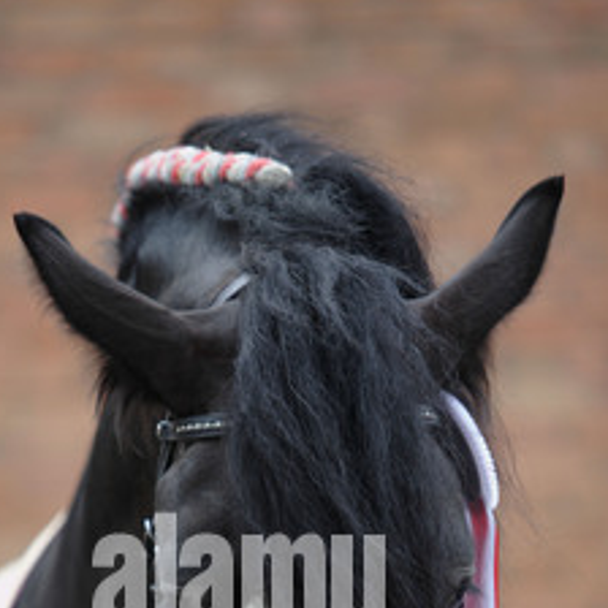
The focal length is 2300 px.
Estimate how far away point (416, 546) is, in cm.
178.5
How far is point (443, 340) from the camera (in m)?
1.91
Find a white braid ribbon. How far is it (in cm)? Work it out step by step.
Position in the image: (199, 172)
Edge pixels: (123, 183), (286, 166)
Span in the image = sqrt((286 - 123)**2 + (183 - 166)**2) = 164 px
Actual span ~ 14.9 cm
Distance = focal length * actual span / span in the image = 2300 * 14.9 / 164 = 209.0 cm
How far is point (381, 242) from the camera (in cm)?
200.6
